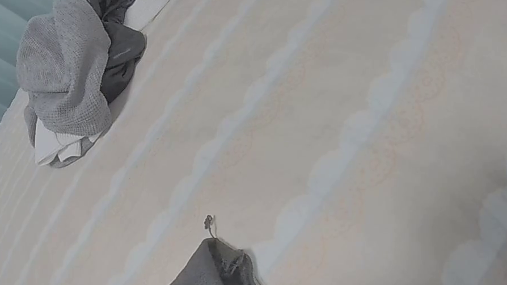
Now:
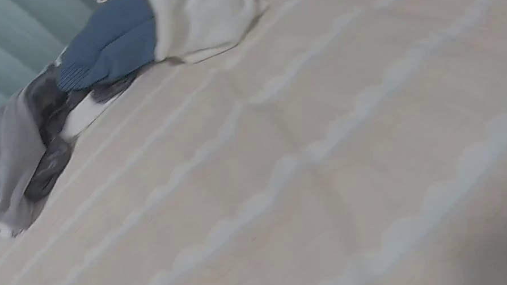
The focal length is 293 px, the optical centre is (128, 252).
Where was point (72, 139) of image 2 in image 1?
[140, 29]
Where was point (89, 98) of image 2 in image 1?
out of view
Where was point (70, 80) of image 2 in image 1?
out of view
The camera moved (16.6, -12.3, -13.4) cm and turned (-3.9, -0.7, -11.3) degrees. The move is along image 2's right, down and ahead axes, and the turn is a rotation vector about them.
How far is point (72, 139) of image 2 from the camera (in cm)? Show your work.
In image 1: (140, 29)
Lens distortion: too large to triangulate
Depth by eye ≈ 44.6 cm
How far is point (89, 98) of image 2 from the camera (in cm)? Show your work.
In image 1: out of view, so can't triangulate
Depth by eye ≈ 42.7 cm
